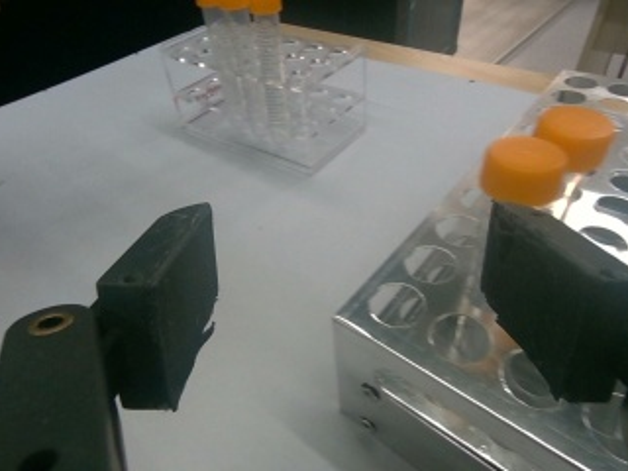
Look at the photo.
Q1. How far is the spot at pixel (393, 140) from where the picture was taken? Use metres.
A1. 0.361 metres

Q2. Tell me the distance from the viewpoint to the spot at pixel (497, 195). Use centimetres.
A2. 11.5 centimetres

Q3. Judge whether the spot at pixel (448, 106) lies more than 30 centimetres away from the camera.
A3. yes

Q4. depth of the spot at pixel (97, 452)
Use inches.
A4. 1.8 inches

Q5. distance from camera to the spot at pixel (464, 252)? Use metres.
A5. 0.163 metres

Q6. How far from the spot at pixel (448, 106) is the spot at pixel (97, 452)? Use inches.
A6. 16.0 inches

